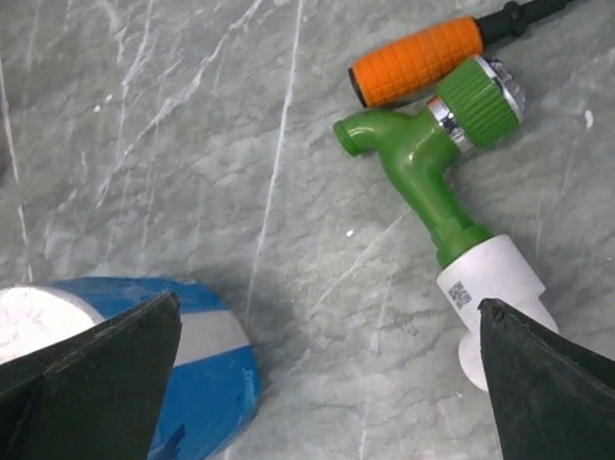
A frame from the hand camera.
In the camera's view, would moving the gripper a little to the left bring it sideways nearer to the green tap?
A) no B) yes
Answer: A)
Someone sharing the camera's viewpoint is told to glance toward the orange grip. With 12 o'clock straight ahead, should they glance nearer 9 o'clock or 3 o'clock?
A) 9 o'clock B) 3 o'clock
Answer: B)
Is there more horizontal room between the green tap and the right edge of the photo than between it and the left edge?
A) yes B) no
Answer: B)
